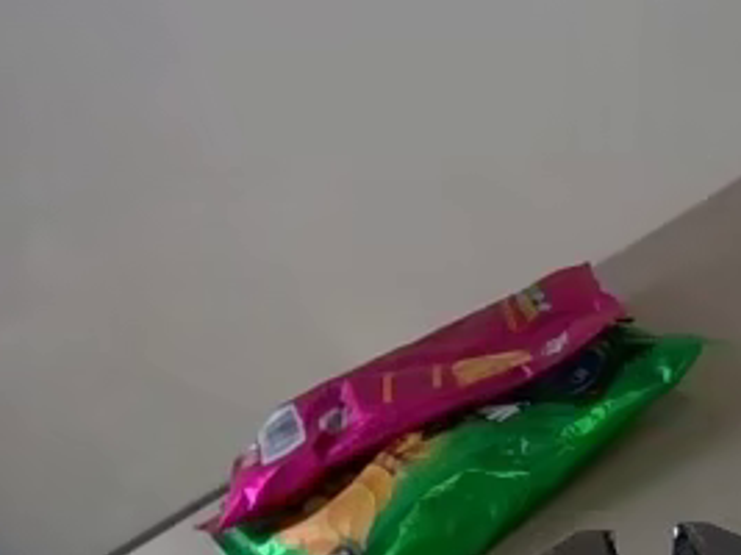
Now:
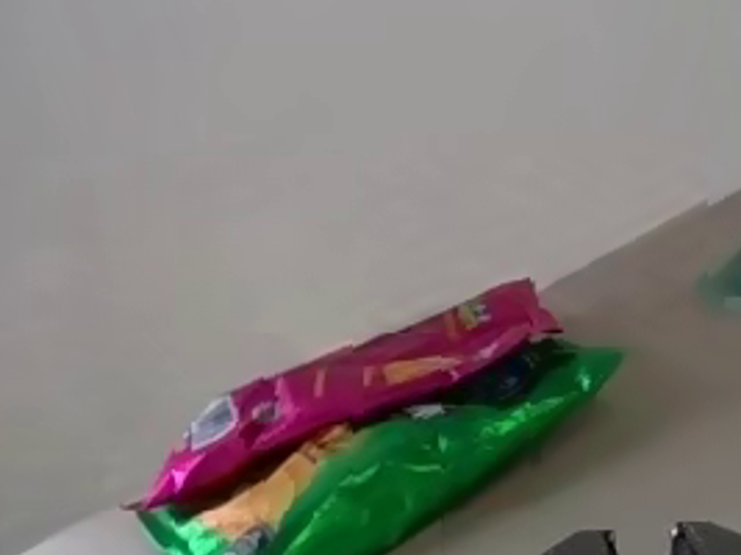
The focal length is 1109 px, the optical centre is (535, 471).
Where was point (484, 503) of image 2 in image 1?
[568, 505]
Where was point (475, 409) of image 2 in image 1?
[549, 406]
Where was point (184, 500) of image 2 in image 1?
[259, 518]
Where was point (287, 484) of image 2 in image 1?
[367, 497]
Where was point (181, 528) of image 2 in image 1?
[260, 548]
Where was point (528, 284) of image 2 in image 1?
[587, 269]
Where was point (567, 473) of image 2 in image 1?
[652, 468]
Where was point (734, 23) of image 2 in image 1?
out of view
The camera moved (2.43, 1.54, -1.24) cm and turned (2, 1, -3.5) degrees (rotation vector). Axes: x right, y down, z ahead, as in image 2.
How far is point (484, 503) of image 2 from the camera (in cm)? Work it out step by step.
Match in image 1: (568, 505)
Lens distortion: small
With the camera's turn undone = (568, 505) rotated by (-2, -1, 3.5) degrees = (545, 545)
Disparity in x = 545 − 484 = 61 px
Pixels from centre = 545 − 535 = 10 px
Depth = (focal length × move right − pixels from centre × move ahead) / disparity = (1109 × 2.43 − 10 × (-1.24)) / 61 = (2694.87 − (-12.4)) / 61 = 2707.27 / 61 = 44.4 cm
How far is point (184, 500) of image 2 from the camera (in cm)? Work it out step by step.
Match in image 1: (259, 518)
Lens distortion: small
With the camera's turn undone = (259, 518) rotated by (-2, -1, 3.5) degrees = (234, 539)
Disparity in x = 234 − 184 = 50 px
Pixels from centre = 234 − 535 = -301 px
Depth = (focal length × move right − pixels from centre × move ahead) / disparity = (1109 × 2.43 − (-301) × (-1.24)) / 50 = (2694.87 − 373.24) / 50 = 2321.63 / 50 = 46.4 cm
